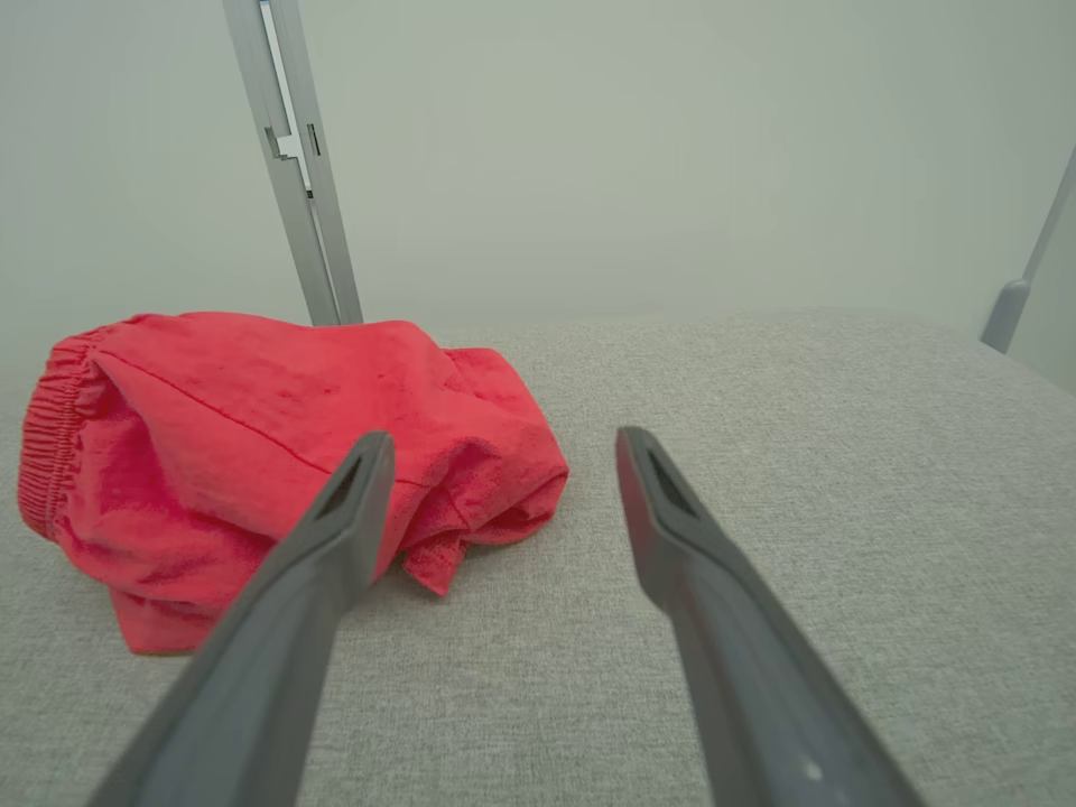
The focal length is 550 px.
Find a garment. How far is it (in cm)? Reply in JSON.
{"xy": [249, 450], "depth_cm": 19.8}
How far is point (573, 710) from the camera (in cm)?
18.3
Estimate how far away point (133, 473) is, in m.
0.20
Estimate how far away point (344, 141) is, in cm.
66.1
